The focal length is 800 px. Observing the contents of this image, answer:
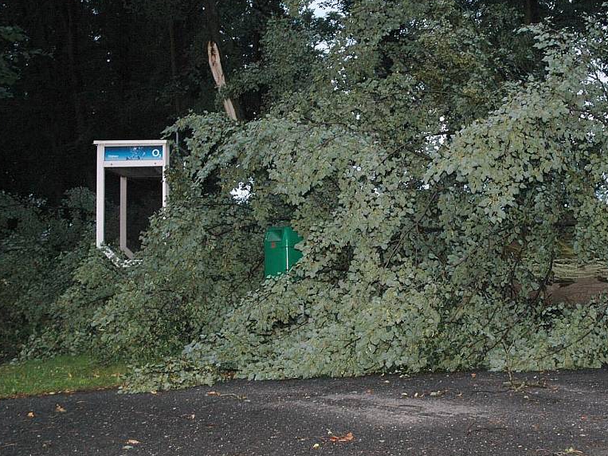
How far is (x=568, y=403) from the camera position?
576cm

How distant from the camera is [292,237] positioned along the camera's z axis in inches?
345

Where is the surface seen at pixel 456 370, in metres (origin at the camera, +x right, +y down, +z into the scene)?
(1.44, 1.34, 7.59)

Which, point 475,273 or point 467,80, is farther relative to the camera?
point 467,80

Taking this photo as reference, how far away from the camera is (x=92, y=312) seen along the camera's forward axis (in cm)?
989

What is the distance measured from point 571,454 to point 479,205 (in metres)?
2.98

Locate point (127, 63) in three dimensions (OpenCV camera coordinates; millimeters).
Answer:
(-5511, -5126, 25130)

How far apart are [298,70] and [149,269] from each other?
182 inches

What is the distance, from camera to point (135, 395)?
22.4 ft

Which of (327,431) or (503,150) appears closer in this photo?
(327,431)

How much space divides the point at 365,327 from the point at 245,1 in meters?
12.6

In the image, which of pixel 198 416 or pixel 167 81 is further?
pixel 167 81

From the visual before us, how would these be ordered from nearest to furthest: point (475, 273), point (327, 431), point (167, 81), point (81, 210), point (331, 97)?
point (327, 431) → point (475, 273) → point (331, 97) → point (81, 210) → point (167, 81)

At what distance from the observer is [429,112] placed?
29.9ft

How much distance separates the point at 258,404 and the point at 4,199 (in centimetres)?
1021

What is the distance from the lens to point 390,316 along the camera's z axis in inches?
275

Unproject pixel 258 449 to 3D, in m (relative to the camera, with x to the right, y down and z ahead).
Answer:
(-0.27, 1.31, 4.78)

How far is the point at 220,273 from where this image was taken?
30.8 feet

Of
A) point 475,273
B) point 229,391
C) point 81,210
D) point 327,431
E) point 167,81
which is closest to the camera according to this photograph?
point 327,431

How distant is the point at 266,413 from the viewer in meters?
5.80

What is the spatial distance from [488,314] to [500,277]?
0.54m

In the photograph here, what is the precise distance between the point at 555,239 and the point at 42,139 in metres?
18.2

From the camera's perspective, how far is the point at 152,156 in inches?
449
